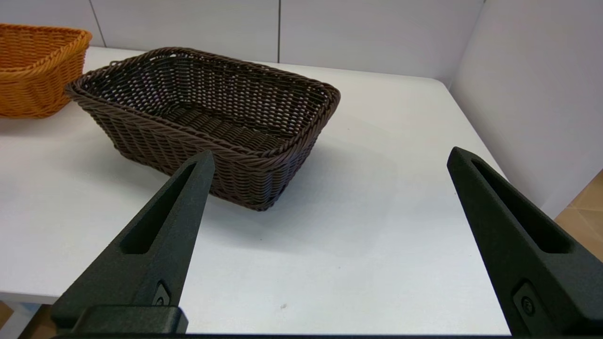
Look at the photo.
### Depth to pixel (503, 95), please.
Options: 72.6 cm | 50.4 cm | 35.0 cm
50.4 cm

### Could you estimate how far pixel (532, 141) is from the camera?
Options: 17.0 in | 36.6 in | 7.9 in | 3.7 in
17.0 in

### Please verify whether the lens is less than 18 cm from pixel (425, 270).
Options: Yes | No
No

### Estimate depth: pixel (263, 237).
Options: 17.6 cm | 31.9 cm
31.9 cm

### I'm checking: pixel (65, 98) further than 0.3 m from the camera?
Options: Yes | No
Yes

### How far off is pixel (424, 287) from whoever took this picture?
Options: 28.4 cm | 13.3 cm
28.4 cm

